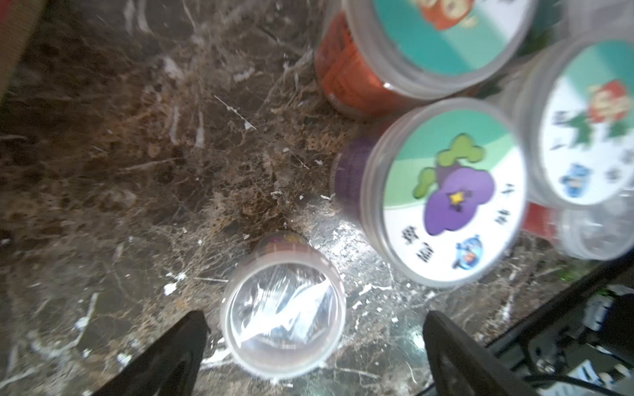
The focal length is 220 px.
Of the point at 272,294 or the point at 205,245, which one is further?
the point at 205,245

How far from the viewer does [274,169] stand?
0.561 feet

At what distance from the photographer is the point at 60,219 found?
0.491 feet

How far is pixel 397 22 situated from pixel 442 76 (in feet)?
0.091

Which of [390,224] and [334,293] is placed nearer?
[390,224]

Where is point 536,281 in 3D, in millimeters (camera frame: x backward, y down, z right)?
(-238, 83, 231)

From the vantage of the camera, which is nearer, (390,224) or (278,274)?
(390,224)

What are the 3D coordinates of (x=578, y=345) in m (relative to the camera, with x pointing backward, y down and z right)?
(-0.244, 0.149, 0.283)

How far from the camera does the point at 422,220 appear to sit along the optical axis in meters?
0.103

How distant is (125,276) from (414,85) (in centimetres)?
21.8

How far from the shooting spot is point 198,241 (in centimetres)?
16.8

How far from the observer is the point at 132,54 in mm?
144

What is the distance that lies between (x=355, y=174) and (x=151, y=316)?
18.3 cm

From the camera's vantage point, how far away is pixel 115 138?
149 mm

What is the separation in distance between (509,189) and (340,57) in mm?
104

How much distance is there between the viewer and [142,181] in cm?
15.5

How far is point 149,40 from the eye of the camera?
0.145 meters
